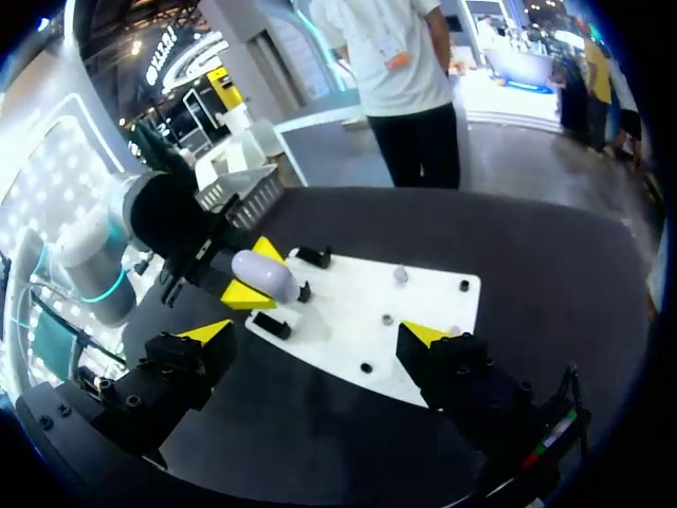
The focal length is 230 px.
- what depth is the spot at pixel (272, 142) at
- Approximately 211 centimeters
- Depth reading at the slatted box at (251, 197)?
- Approximately 48 centimeters
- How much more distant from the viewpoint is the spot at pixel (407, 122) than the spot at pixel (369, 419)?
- Approximately 49 centimeters
